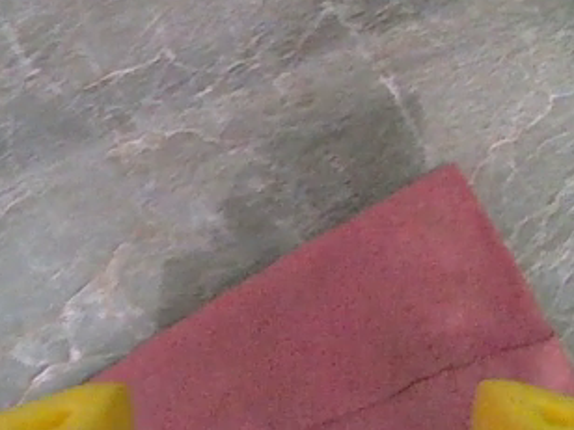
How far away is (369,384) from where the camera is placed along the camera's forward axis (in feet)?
0.44

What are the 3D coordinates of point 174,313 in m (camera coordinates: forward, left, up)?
(0.138, 0.021, -0.018)

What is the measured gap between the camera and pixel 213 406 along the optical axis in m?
0.14

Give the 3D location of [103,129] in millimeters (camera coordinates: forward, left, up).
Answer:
(136, 34, 16)

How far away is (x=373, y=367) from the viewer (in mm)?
133

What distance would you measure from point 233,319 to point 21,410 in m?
0.06

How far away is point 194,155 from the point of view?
0.444 feet

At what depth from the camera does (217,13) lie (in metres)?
0.13

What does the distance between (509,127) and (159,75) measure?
0.07 m

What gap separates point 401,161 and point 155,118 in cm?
4.6

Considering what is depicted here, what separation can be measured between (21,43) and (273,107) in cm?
4.9

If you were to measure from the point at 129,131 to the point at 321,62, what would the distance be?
0.04 m

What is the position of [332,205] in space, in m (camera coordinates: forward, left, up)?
(0.134, -0.008, 0.002)

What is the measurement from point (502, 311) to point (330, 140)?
1.69 inches

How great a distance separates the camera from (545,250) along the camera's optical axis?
0.432 ft

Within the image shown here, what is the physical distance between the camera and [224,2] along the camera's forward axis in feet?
0.43

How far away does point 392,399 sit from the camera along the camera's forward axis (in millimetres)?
135

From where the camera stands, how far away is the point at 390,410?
0.14m
